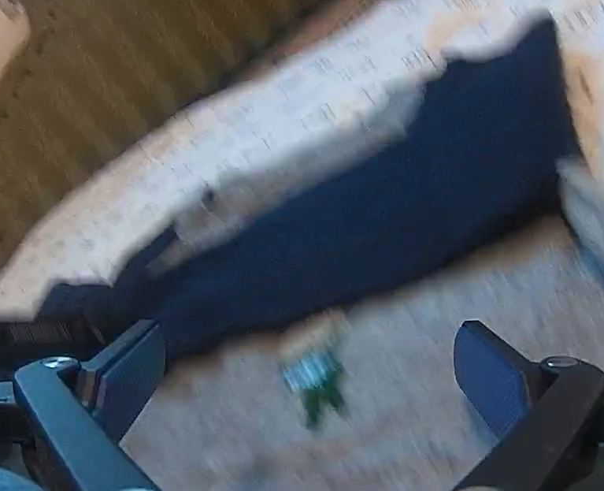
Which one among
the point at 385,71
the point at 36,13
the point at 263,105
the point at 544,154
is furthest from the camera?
the point at 36,13

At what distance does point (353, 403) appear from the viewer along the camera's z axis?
0.198 meters

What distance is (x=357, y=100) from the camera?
17.00 inches

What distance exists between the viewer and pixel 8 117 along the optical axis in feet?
3.274

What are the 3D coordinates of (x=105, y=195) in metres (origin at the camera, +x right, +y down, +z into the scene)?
(-0.274, -0.067, 0.787)

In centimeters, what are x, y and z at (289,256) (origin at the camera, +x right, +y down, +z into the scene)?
(-0.6, 0.5, 29.0)

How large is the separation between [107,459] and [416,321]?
154 millimetres

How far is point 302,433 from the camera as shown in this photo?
0.664 feet

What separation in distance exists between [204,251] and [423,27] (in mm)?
264

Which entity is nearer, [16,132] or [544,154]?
[544,154]

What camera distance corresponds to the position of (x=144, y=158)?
2.490 ft

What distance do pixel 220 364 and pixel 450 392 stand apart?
0.132 meters

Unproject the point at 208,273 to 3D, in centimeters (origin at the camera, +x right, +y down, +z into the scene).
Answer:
(-5.3, 1.6, 33.4)

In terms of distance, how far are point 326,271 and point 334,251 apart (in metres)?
0.011

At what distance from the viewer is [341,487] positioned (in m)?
0.171

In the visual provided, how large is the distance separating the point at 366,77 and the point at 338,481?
0.360 metres

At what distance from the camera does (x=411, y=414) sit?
0.577ft

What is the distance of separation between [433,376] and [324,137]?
266mm

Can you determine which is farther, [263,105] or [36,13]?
[36,13]

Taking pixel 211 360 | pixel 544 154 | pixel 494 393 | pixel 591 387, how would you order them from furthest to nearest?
pixel 211 360 > pixel 544 154 > pixel 494 393 > pixel 591 387

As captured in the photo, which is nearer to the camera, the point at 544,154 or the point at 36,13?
the point at 544,154

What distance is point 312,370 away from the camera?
0.227 metres

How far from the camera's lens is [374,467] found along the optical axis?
169 millimetres
